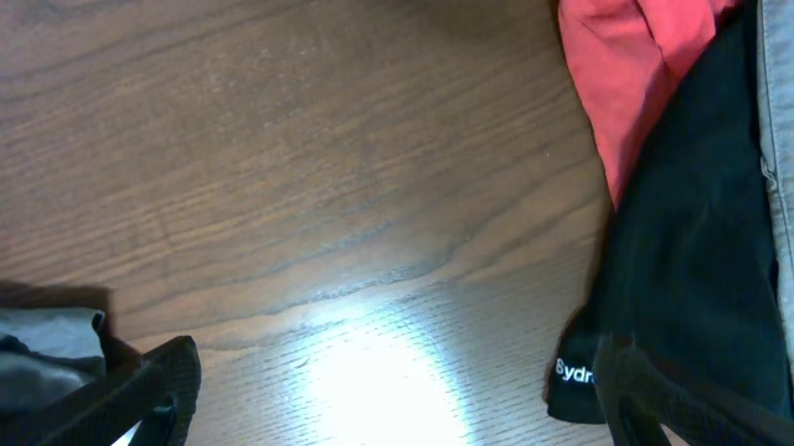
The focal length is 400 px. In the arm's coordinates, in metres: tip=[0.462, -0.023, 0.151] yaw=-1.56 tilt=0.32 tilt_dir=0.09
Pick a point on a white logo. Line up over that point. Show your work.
White logo: pixel (579, 373)
Spot straight below the gripper: (400, 250)
Gap right in the picture ≈ 0.113 m
Gap up in the picture ≈ -0.075 m
Picture right, in the arm's axes = (cos(yaw), sin(yaw)) = (cos(-1.56), sin(-1.56)) = (0.011, -1.000)
Picture up, in the arm's axes = (-sin(yaw), cos(yaw)) = (1.000, 0.011)
Move = gap right × picture right + gap up × picture up = 0.113 × (0.011, -1.000) + (-0.075) × (1.000, 0.011) = (-0.074, -0.114) m
Target = tip + move = (0.462, -0.023) + (-0.074, -0.114) = (0.388, -0.137) m
Distance to move = √((-0.074)² + (-0.114)²) = 0.136 m
Already lined up (within 0.02 m)? 0.136 ≥ 0.02, so no
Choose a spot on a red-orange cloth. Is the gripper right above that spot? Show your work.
Red-orange cloth: pixel (635, 41)
Spot straight below the gripper: (400, 250)
Gap right in the picture ≈ 0.129 m
Gap up in the picture ≈ 0.123 m
Picture right, in the arm's axes = (cos(yaw), sin(yaw)) = (cos(-1.56), sin(-1.56)) = (0.011, -1.000)
Picture up, in the arm's axes = (-sin(yaw), cos(yaw)) = (1.000, 0.011)
Move = gap right × picture right + gap up × picture up = 0.129 × (0.011, -1.000) + 0.123 × (1.000, 0.011) = (0.124, -0.128) m
Target = tip + move = (0.462, -0.023) + (0.124, -0.128) = (0.586, -0.151) m
Distance to move = √(0.124² + (-0.128)²) = 0.178 m
Lined up (within 0.02 m)? 0.178 ≥ 0.02, so no
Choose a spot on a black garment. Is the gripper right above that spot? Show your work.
Black garment: pixel (682, 297)
Spot straight below the gripper: (400, 250)
Gap right in the picture ≈ 0.166 m
Gap up in the picture ≈ -0.023 m
Picture right, in the arm's axes = (cos(yaw), sin(yaw)) = (cos(-1.56), sin(-1.56)) = (0.011, -1.000)
Picture up, in the arm's axes = (-sin(yaw), cos(yaw)) = (1.000, 0.011)
Move = gap right × picture right + gap up × picture up = 0.166 × (0.011, -1.000) + (-0.023) × (1.000, 0.011) = (-0.021, -0.166) m
Target = tip + move = (0.462, -0.023) + (-0.021, -0.166) = (0.441, -0.189) m
Distance to move = √((-0.021)² + (-0.166)²) = 0.167 m
Lined up (within 0.02 m)? 0.167 ≥ 0.02, so no
